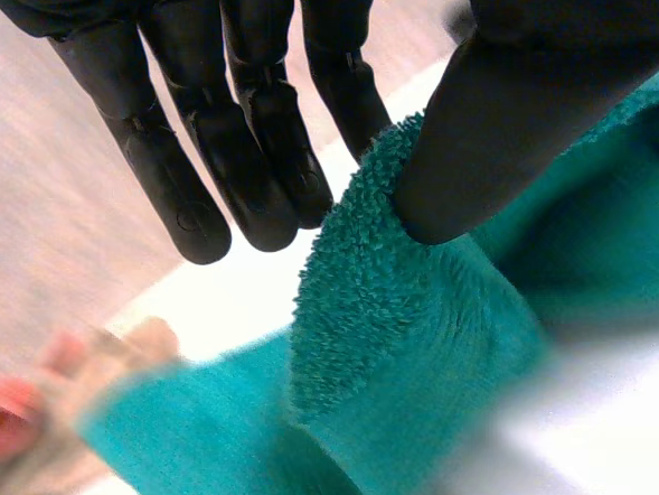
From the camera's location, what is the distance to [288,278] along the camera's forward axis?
358 mm

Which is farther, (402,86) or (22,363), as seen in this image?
(402,86)

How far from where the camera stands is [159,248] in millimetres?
675

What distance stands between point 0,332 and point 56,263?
112 millimetres

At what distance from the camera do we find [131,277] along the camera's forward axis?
2.148 ft

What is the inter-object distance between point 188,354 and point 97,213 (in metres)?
0.38

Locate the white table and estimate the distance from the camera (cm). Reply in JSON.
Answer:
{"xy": [232, 296], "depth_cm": 38.8}

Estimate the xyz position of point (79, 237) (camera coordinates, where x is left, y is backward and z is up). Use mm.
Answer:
(355, -615, 14)

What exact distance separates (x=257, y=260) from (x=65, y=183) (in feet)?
1.17

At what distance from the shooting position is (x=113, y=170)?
63.1cm

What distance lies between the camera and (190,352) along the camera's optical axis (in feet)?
1.14

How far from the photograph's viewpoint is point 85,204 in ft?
2.02

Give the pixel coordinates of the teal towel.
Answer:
(411,354)

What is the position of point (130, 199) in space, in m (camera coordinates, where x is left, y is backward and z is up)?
(0.296, -0.647, 0.071)

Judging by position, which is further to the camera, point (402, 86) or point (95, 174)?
point (402, 86)

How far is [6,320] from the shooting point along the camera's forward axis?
0.57m

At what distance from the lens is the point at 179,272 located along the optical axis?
0.54 metres

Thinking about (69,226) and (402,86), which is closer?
(69,226)

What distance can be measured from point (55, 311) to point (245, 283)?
1.236 ft
